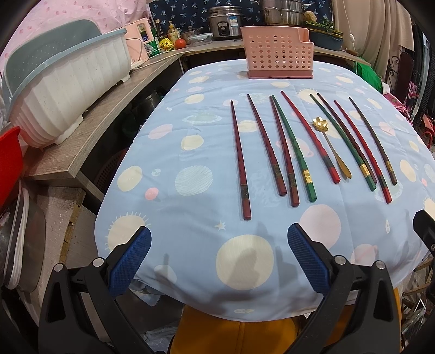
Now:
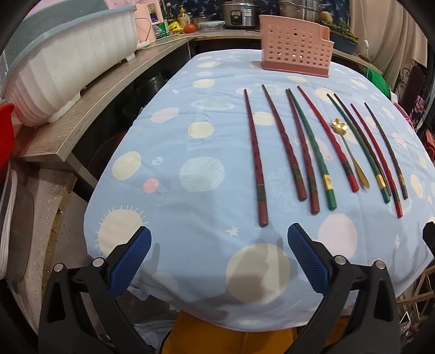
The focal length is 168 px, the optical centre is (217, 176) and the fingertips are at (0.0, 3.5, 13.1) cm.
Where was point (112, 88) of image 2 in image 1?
[112, 111]
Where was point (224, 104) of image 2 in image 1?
[212, 117]
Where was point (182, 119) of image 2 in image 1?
[175, 134]
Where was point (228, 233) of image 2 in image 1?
[217, 228]
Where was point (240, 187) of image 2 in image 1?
[226, 189]
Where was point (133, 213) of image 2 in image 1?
[137, 217]
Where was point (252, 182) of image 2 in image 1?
[237, 183]
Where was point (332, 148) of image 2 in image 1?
[313, 145]
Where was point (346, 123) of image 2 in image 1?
[328, 120]
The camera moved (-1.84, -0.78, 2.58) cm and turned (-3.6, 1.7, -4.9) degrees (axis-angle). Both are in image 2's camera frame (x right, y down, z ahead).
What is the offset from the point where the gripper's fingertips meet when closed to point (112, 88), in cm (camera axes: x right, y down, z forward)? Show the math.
Match in image 1: (112, 111)
Lens distortion: too large to triangulate
Depth by eye ≈ 21.4 cm
Right of the camera ≈ -17.9 cm
Down from the camera ≈ -14.9 cm
Offset = (right, down, depth) - fingertips = (-17.9, -14.9, 21.4) - (0.0, 3.5, 13.1) = (-17.9, -18.4, 8.3) cm
Would the fingertips close on that exact spot? no
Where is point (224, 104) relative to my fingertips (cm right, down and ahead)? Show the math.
Match in image 1: (212, 117)
Lens distortion: small
With the camera's turn undone = (212, 117) rotated by (3.6, -1.7, 4.9) degrees = (212, 104)
Parallax in x = 212 - 224 = -12 px
Pixels from centre = 212 - 217 = -5 px
Depth = (focal length * move right - pixels from centre * move ahead) / parallax = (168 * (-1.84) - (-5) * 2.58) / (-12) = (-309.12 - (-12.9)) / (-12) = -296.22 / (-12) = 24.7 cm
Right of the camera ≈ 1.1 cm
Down from the camera ≈ -11.3 cm
Offset = (right, down, depth) - fingertips = (1.1, -11.3, 24.7) - (0.0, 3.5, 13.1) = (1.1, -14.8, 11.6) cm
Would the fingertips close on that exact spot? no
